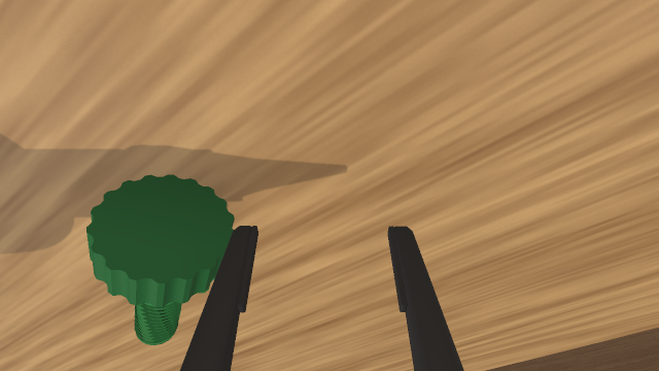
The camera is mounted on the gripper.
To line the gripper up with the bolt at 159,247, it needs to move five centimetres left.
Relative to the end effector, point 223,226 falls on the left.
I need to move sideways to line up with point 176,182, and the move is six centimetres left.
